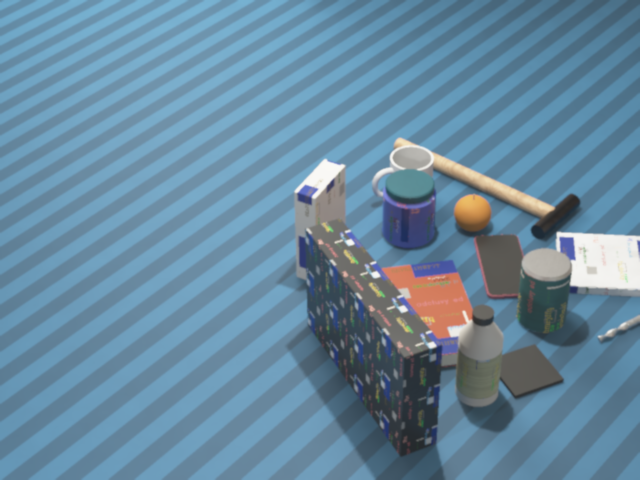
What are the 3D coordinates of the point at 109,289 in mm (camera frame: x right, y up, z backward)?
(-330, -78, -2103)

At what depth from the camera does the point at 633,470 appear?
180.0 cm

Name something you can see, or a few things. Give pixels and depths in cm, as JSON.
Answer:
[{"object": "bottle", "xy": [479, 359], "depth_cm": 183.8}, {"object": "box", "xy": [373, 336], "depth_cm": 178.6}]

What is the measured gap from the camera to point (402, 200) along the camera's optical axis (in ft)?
6.93

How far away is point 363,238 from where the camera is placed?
219.4 centimetres

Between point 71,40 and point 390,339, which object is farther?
point 71,40

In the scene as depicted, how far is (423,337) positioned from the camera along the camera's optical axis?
5.690 ft

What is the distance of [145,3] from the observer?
9.243 ft

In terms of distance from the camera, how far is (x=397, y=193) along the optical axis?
2113 mm

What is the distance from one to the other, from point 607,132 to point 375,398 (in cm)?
83.6

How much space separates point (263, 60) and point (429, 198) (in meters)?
0.65

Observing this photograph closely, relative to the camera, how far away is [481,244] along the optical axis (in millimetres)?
2165

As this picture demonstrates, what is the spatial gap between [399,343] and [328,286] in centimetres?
20.2

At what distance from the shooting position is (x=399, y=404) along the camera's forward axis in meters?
1.77

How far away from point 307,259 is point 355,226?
0.29m

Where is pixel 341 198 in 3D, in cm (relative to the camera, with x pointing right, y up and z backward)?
(3.4, 6.5, -209.2)

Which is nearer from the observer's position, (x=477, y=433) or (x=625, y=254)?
(x=477, y=433)

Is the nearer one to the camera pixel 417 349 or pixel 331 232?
pixel 417 349
